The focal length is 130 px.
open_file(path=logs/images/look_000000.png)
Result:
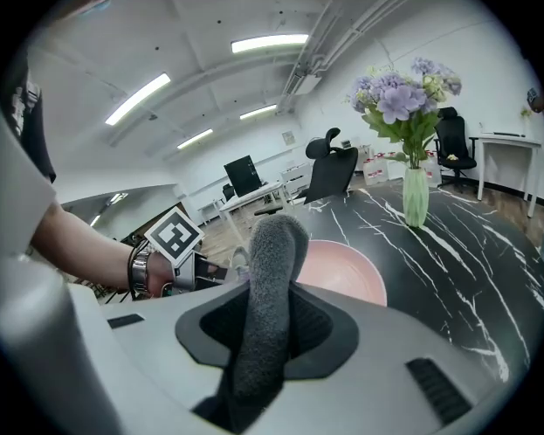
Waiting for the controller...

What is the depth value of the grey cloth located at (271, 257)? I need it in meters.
0.10
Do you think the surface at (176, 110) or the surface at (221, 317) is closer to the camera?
surface at (221, 317)
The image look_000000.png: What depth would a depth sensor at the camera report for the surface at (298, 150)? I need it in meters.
4.87
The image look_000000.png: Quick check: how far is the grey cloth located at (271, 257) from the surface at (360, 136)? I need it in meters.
3.71
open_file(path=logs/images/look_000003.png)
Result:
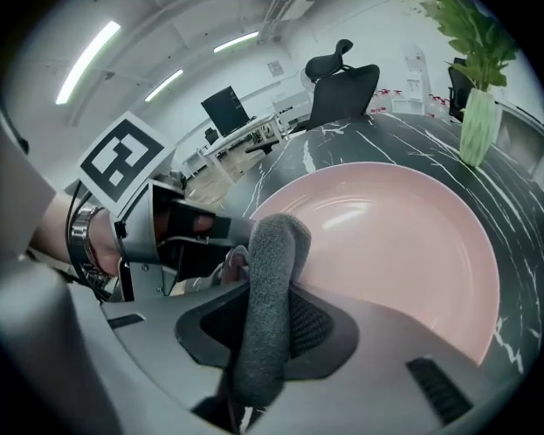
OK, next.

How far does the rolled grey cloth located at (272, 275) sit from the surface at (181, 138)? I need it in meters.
5.62
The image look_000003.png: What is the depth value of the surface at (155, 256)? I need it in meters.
0.06
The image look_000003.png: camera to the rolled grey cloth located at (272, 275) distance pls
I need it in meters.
0.09
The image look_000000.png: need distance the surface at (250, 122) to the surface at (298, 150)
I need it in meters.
2.16
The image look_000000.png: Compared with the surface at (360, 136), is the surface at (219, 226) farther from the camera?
yes
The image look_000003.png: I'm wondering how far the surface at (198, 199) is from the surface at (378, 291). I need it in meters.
3.24
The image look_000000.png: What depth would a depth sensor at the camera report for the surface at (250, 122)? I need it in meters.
4.34
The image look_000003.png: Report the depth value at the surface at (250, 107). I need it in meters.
3.54
